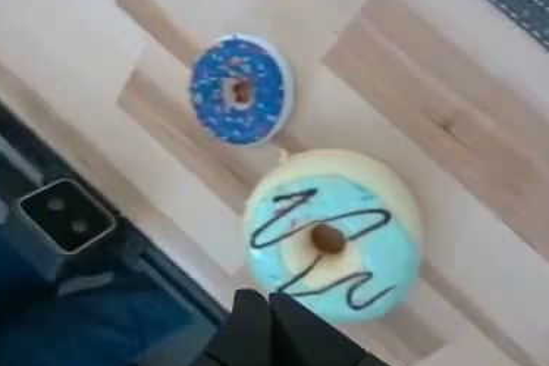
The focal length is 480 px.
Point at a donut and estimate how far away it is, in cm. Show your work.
Position in the image: (332, 224)
Edges: (244, 236), (420, 236)
Size in pixels = 420 - 244 = 176 px
Real size ≈ 7.6 cm
Depth = focal length × real size / size in pixels = 480 × 7.6 / 176 = 20.7 cm
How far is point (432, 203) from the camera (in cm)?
21.2
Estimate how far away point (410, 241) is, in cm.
19.5
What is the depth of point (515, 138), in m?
0.189
